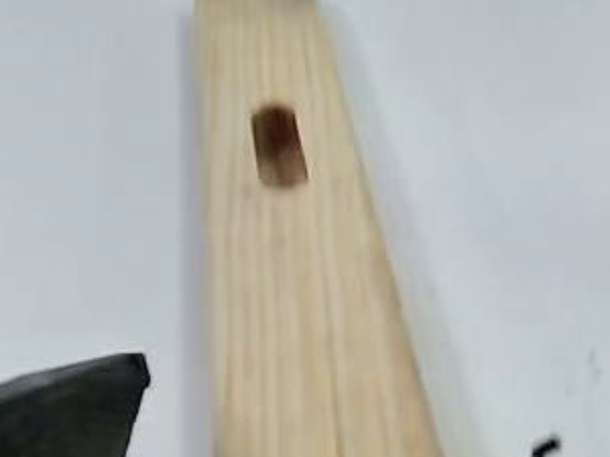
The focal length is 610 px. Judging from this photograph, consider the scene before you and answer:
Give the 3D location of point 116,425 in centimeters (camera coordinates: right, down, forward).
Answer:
(-2.7, 2.9, 8.7)

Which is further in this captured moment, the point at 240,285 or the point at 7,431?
the point at 240,285

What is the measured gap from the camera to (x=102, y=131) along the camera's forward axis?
0.640ft

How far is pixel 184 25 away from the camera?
240 mm

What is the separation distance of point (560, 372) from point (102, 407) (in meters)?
0.100

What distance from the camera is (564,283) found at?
15.5 centimetres

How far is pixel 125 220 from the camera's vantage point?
6.65 inches

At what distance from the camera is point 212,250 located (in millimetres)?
143

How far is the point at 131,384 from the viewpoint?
0.092 m

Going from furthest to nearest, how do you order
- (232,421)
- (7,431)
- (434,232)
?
(434,232) → (232,421) → (7,431)

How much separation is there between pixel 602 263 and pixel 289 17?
12.2cm

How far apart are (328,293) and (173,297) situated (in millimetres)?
43

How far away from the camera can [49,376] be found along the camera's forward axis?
3.04 inches

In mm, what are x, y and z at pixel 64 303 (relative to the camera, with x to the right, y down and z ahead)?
(-57, 18, 149)

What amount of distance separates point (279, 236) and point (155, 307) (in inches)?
1.39

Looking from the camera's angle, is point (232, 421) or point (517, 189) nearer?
point (232, 421)

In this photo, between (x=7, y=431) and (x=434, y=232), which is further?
(x=434, y=232)

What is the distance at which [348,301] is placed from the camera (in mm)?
129

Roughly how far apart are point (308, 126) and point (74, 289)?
0.073m

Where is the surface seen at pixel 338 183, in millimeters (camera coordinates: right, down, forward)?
(8, -11, 155)

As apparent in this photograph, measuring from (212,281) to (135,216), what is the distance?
44 millimetres

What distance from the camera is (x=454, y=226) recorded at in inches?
6.61

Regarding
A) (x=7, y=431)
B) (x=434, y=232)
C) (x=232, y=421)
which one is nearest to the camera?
(x=7, y=431)
